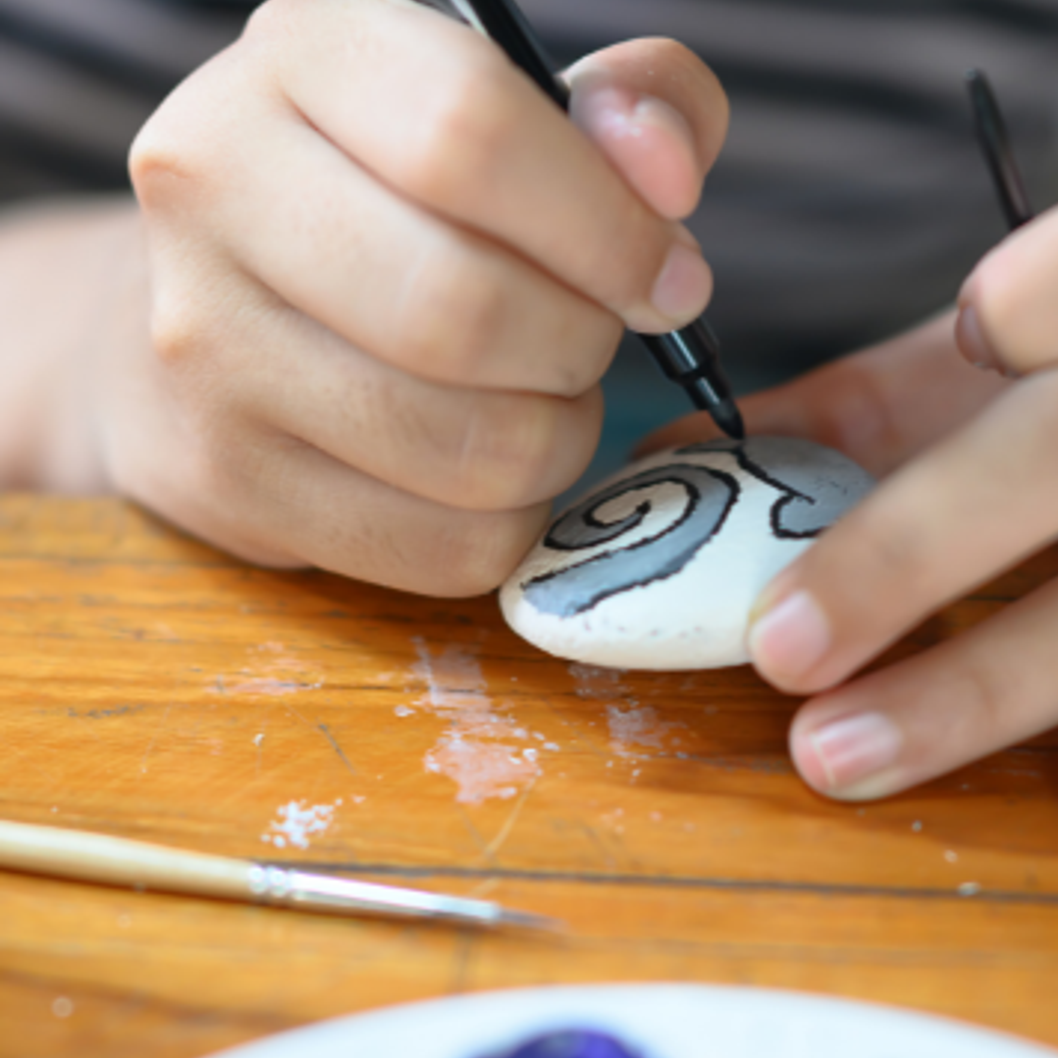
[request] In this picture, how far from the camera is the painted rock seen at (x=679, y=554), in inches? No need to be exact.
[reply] 8 inches
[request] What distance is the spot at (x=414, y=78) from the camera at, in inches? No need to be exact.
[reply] 8 inches
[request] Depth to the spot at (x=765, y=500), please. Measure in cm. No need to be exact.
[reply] 22 centimetres
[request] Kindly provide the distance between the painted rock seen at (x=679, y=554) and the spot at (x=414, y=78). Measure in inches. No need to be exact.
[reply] 2 inches
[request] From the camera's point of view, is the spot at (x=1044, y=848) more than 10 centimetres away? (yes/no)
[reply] yes
